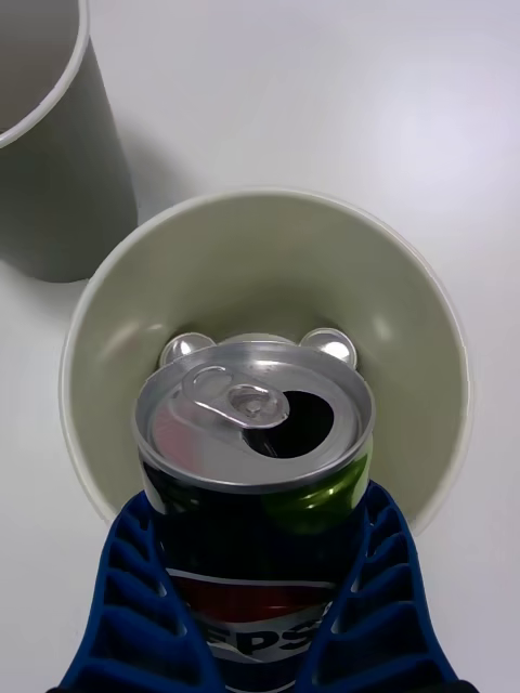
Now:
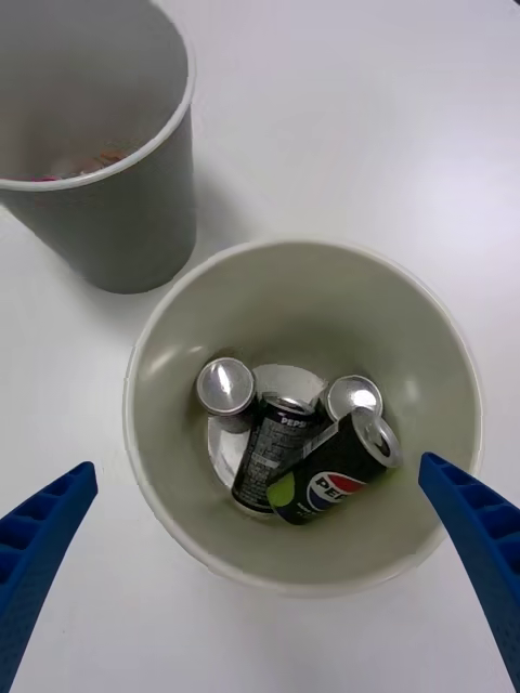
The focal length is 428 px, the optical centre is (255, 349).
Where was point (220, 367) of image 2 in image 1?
[182, 343]
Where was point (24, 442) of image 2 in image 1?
out of view
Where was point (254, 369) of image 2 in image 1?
[221, 341]
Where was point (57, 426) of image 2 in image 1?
[24, 435]
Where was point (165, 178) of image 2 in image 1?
[78, 141]
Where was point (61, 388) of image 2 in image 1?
[20, 394]
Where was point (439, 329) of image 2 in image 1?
[409, 267]
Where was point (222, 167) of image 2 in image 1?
[154, 127]
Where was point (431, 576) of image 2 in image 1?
[435, 521]
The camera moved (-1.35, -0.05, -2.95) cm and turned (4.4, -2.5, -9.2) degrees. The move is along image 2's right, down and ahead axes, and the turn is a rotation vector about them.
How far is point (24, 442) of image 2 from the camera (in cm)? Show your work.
Same point in image 1: out of view, so can't triangulate
Depth: about 44.5 cm
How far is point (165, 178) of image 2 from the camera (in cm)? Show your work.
Same point in image 1: (78, 141)
Lens distortion: small
With the camera's turn undone = (78, 141) rotated by (-4.4, 2.5, 9.2) degrees = (136, 160)
Shift in x = 136 - 165 = -29 px
Pixels from centre = 136 - 255 = -119 px
Depth = (focal length * move right - pixels from centre * move ahead) / shift = (428 * (-1.35) - (-119) * (-2.95)) / (-29) = (-577.8 - 351.05) / (-29) = -928.85 / (-29) = 32.0 cm
